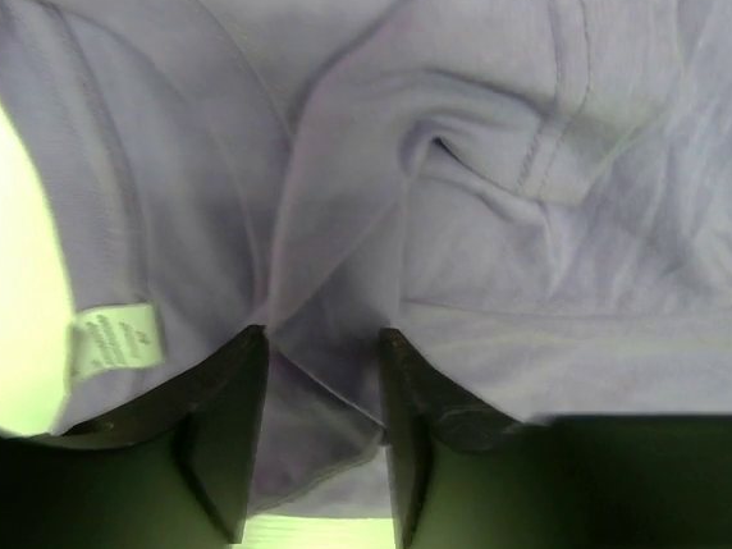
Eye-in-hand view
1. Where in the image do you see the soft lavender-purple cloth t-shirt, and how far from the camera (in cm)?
column 479, row 163, 14.7cm
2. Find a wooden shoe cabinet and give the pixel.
I can't see the wooden shoe cabinet here.
